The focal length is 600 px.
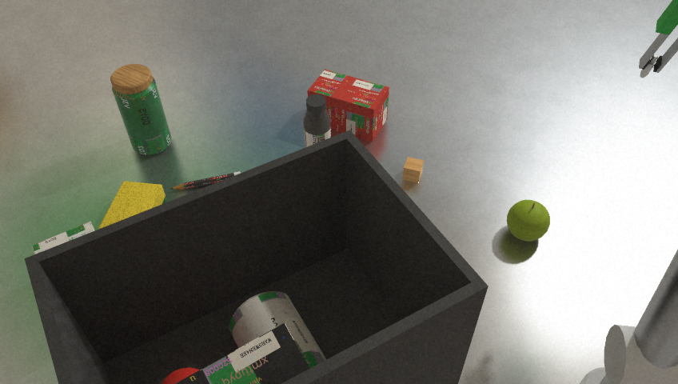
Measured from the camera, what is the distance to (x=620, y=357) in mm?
607

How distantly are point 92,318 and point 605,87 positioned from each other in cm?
96.3

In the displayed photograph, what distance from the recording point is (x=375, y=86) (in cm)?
102.7

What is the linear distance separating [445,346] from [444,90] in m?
0.623

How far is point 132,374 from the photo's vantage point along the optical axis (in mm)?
752

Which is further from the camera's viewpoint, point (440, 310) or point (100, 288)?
point (100, 288)

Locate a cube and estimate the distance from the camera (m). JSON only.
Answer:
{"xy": [412, 170], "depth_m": 0.955}

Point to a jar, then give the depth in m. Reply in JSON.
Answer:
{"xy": [141, 109], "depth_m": 0.945}

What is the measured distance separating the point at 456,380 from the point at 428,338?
0.168 m

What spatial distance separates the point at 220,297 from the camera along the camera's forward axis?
2.620ft

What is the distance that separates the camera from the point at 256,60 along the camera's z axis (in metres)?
1.203

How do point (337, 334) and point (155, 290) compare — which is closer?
point (155, 290)

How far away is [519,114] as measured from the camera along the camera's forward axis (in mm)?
1084

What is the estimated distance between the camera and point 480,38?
1.249 metres

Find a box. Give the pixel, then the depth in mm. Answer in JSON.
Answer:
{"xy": [352, 103], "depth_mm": 996}

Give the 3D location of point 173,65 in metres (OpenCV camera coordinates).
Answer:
(-0.327, -0.251, 1.195)

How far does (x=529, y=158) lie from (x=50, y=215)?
30.46 inches

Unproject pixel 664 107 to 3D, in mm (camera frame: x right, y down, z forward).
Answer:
(589, -153, 1093)

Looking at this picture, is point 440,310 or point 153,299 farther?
point 153,299

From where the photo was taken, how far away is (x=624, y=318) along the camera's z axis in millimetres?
802

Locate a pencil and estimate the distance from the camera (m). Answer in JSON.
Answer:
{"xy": [204, 182], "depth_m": 0.966}
